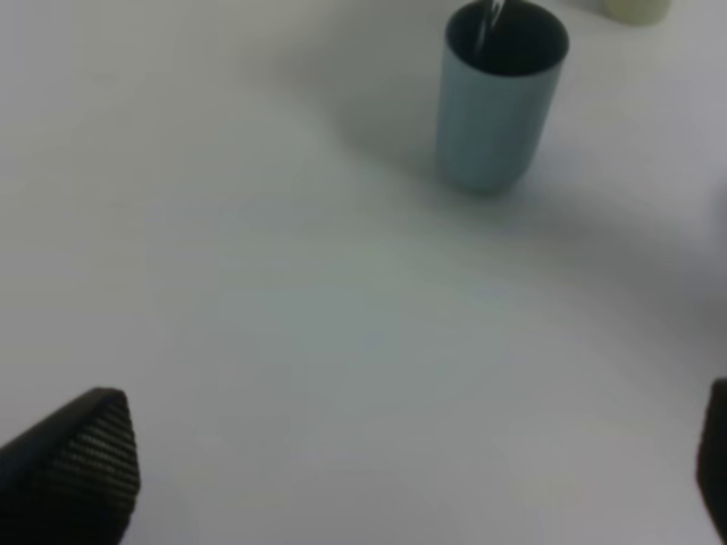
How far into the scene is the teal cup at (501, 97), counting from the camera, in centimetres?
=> 36.3 cm.
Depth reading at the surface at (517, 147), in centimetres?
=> It's about 39.5 cm away.
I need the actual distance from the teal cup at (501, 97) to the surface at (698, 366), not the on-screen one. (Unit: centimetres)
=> Somewhere around 16.8 cm.
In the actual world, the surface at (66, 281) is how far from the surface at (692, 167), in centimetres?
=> Somewhere around 38.1 cm.
